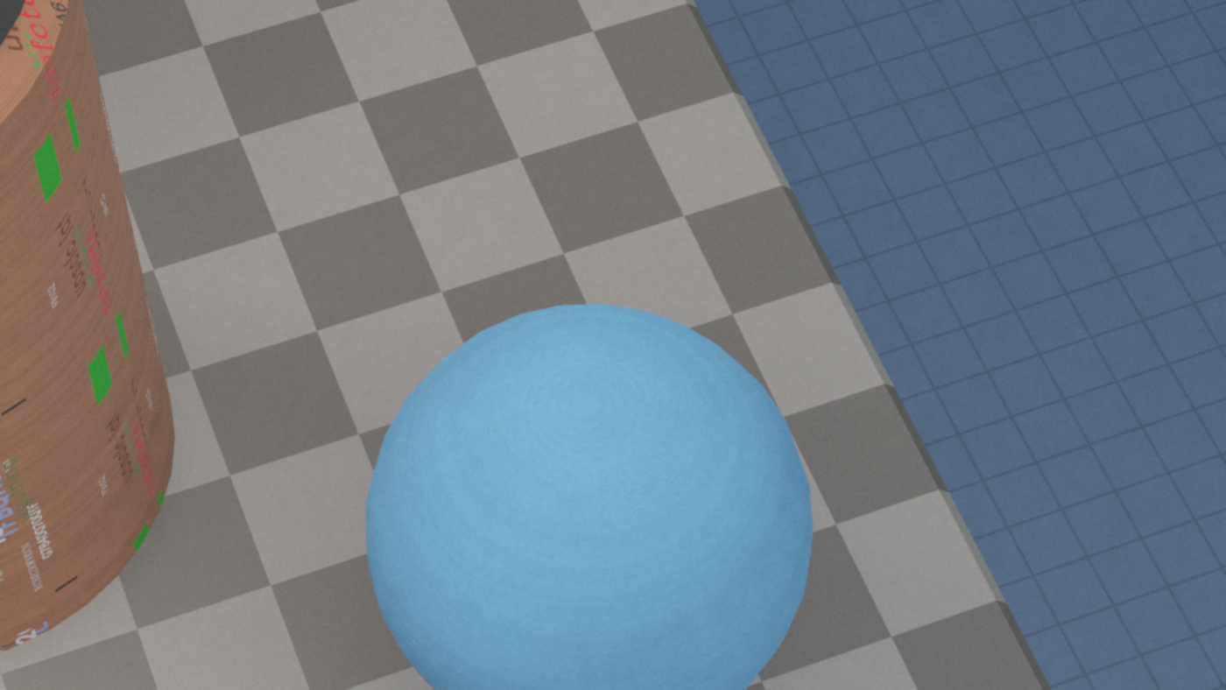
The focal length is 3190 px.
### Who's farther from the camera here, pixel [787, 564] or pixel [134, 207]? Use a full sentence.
Ranking pixel [787, 564] and pixel [134, 207] by depth, the farther comes out as pixel [134, 207].

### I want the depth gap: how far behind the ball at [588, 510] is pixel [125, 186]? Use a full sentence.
Along the viewing axis, pixel [125, 186] lies beyond the ball at [588, 510] by 11.2 centimeters.

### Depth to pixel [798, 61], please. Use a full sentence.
The depth of pixel [798, 61] is 140.6 centimeters.

